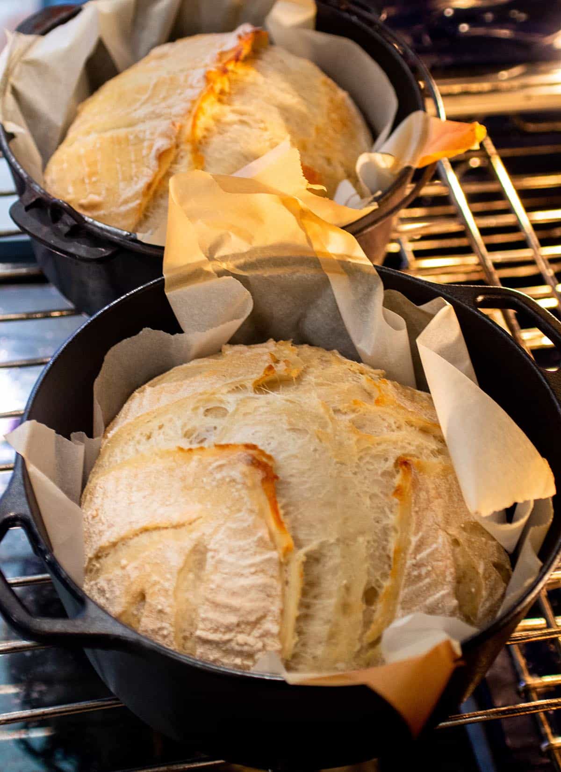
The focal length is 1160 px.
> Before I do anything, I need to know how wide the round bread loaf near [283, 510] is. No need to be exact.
22 cm
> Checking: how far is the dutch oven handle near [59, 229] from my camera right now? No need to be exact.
74 cm
